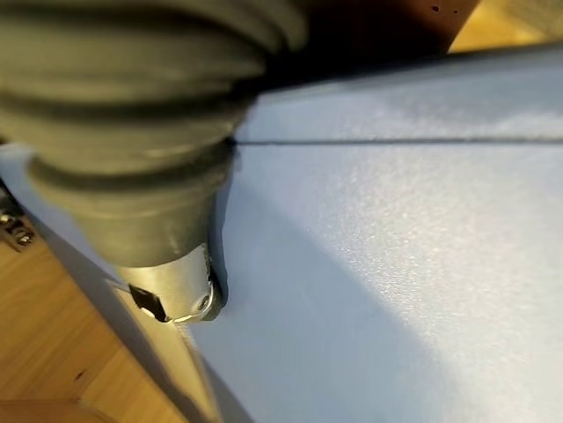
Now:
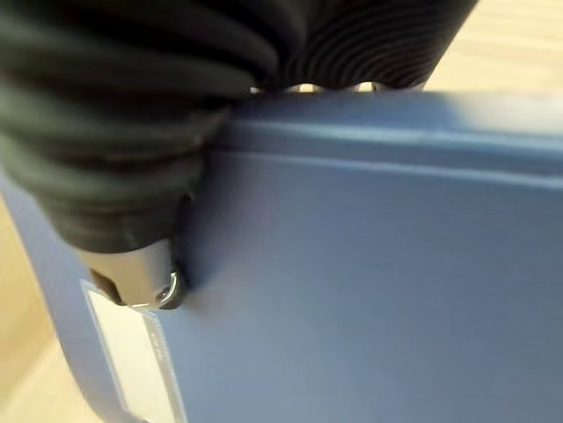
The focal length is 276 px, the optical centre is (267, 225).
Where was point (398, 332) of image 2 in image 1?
out of view
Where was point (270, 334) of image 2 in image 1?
out of view
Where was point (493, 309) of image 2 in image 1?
out of view
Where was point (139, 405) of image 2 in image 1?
out of view
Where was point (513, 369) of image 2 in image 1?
out of view
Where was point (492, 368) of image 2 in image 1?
out of view
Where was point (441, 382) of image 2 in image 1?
out of view
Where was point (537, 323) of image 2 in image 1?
out of view
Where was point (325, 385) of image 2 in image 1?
out of view
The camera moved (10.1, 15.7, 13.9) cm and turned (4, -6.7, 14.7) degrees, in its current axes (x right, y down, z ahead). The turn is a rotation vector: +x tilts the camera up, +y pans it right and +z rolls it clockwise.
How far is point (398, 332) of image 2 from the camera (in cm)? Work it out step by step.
Same point in image 1: out of view, so can't triangulate
Depth by eye ≈ 7.7 cm
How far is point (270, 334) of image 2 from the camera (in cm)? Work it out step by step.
Same point in image 1: out of view, so can't triangulate
Depth by eye ≈ 9.9 cm
